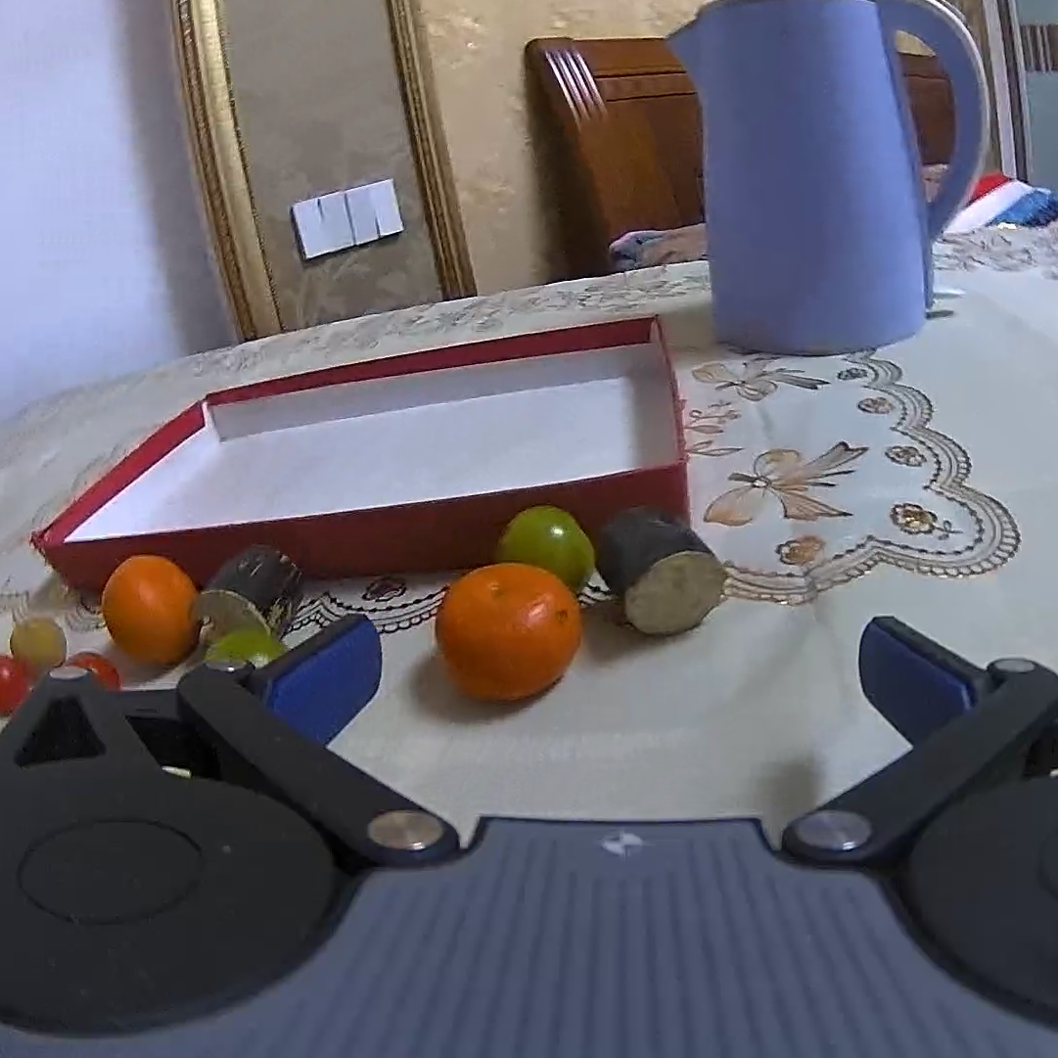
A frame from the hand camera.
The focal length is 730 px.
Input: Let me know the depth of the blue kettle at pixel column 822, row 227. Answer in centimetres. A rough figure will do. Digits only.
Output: 42
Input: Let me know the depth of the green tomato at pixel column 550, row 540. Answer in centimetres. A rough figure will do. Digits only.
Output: 24
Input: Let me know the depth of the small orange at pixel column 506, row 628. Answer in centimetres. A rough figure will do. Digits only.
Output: 20
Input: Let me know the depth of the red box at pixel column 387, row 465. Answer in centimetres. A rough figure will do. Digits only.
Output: 38
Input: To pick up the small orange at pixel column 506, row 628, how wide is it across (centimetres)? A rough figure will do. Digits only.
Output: 4
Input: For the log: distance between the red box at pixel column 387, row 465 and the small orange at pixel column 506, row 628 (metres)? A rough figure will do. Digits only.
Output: 0.20
